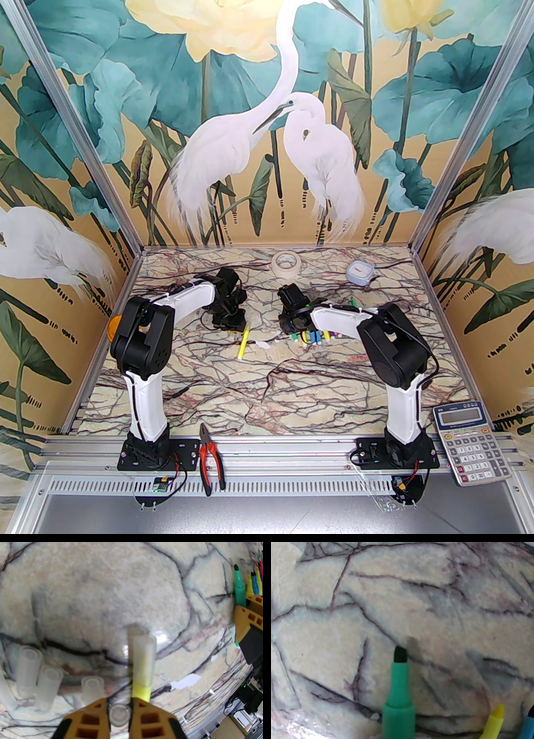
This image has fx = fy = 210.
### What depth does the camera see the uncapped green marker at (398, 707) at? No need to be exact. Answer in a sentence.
Relative to the camera, the uncapped green marker at (398, 707) sits at a depth of 8 cm.

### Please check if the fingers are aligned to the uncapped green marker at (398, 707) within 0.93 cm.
No

